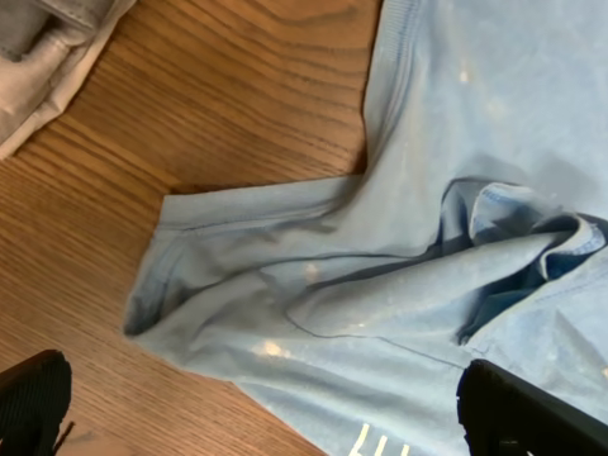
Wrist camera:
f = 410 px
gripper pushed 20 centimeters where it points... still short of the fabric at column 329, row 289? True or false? false
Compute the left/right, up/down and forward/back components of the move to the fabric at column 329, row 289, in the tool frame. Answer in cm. right: 3.4, down: 5.4, forward: 11.3
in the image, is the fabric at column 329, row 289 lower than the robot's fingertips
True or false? false
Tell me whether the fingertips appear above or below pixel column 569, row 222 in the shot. below
